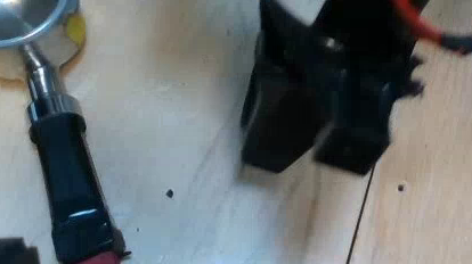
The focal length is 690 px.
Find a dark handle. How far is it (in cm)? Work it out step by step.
Location: (83, 233)
Edge pixels: (51, 116), (91, 257)
Size in pixels = √((91 − 51)² + (257 − 116)²) = 147 px
Actual size ≈ 7.0 cm
Depth = focal length × actual size / size in pixels = 690 × 7.0 / 147 = 32.9 cm
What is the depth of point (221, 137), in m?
0.356
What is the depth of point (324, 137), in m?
0.219
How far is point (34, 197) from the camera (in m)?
0.334
